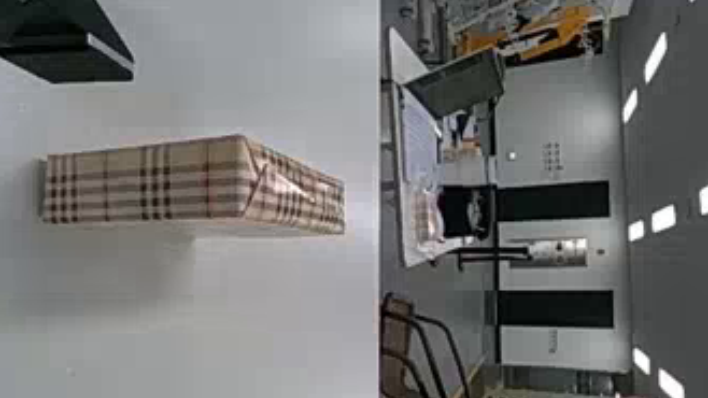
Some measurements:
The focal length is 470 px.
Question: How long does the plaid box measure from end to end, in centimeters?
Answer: 13.9 centimetres end to end.

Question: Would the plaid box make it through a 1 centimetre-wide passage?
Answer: no

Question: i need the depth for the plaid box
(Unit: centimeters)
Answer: 18.4 centimetres from the camera.

